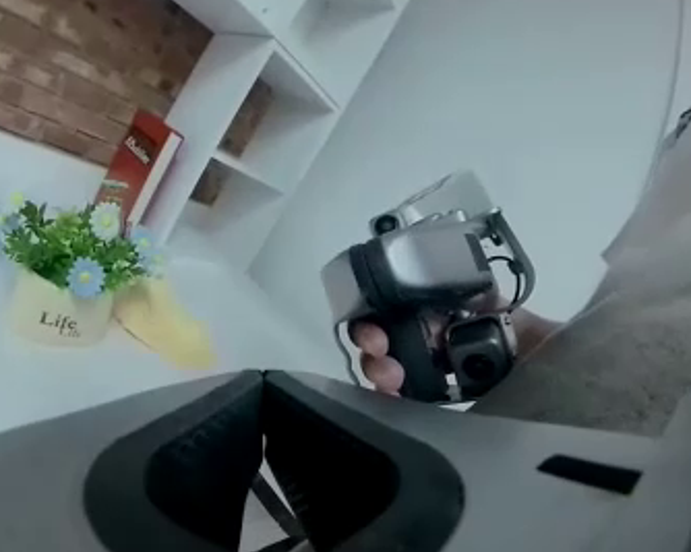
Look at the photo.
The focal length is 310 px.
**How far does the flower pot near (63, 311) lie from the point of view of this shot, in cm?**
Depth: 24.0 centimeters.

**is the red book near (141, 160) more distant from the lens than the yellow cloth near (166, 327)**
Yes.

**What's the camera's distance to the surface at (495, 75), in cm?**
About 82.7 centimeters.

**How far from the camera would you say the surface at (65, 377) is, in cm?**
Around 24.1 centimeters.

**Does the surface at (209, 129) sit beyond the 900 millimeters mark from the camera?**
No.

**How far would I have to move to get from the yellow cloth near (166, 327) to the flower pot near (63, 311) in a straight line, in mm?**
Estimated: 169 millimeters.

